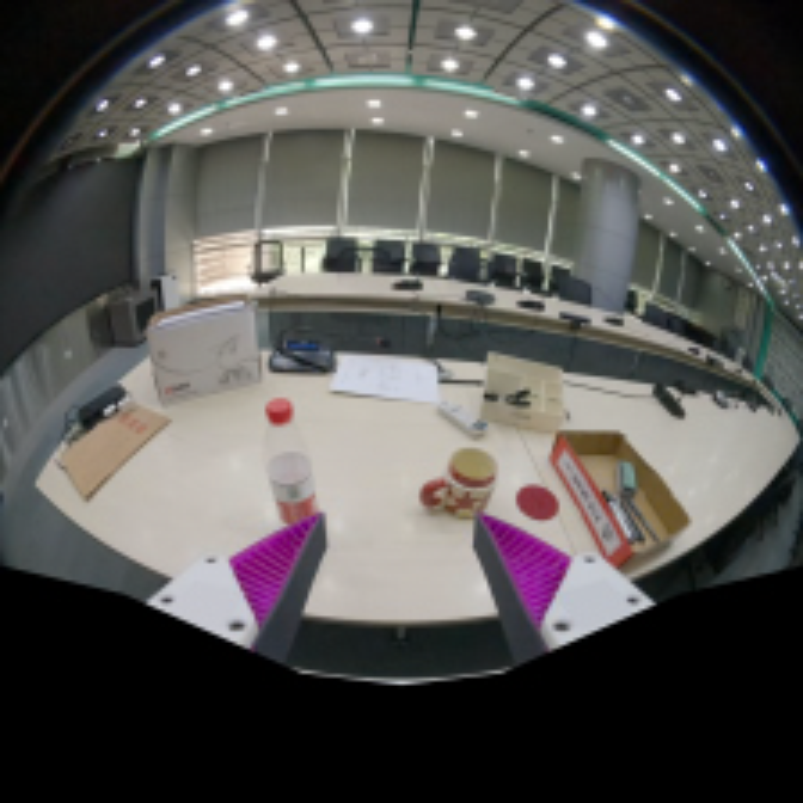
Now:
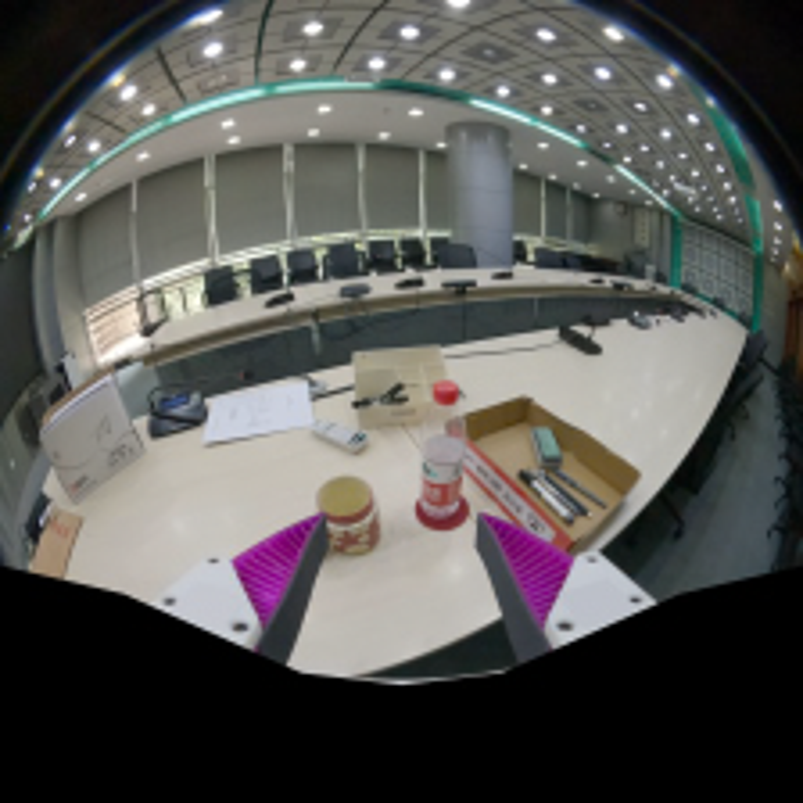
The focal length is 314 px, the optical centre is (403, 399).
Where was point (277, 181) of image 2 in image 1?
[415, 171]
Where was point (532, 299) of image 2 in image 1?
[635, 351]
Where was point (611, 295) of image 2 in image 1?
[702, 368]
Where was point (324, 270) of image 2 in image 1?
[448, 269]
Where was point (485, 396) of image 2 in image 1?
[586, 422]
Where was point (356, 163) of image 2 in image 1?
[493, 173]
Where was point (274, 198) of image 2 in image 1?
[409, 187]
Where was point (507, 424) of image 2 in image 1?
[599, 452]
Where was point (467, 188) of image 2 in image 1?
[595, 226]
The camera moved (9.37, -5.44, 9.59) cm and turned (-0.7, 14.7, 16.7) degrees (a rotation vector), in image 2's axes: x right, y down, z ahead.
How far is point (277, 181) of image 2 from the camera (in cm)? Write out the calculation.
Match in image 1: (415, 171)
Lens distortion: too large to triangulate
Estimated depth ≈ 382.2 cm
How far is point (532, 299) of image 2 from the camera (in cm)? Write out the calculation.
Match in image 1: (635, 351)
Lens distortion: too large to triangulate
Estimated depth ≈ 246.7 cm
